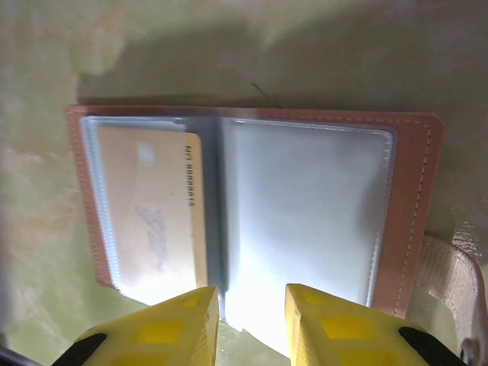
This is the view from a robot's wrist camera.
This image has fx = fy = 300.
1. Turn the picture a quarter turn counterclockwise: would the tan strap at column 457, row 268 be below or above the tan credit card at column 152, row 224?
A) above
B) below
A
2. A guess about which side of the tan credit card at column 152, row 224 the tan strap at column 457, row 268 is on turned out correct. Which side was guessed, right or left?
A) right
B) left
A
